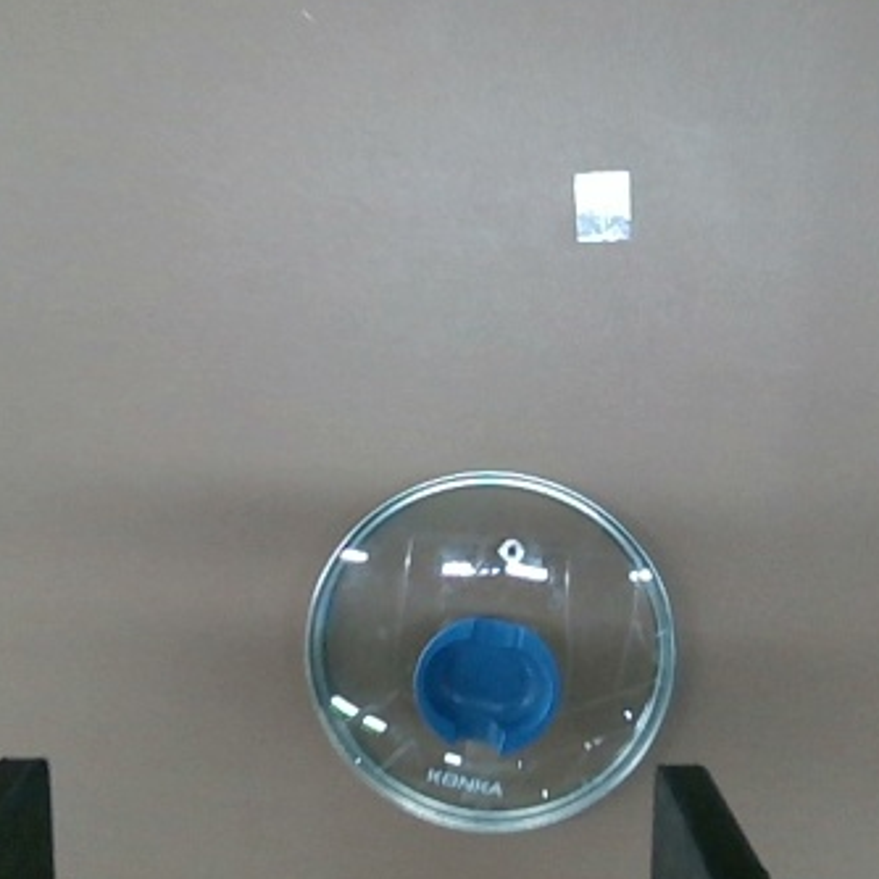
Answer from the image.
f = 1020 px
Are the gripper and the lid at pixel x=390, y=677 aligned to within 5 cm?
No.
Tell me how far into the scene the lid at pixel x=390, y=677 sits, measured from the camera. Reply in plain English.
Somewhere near 48.2 cm.
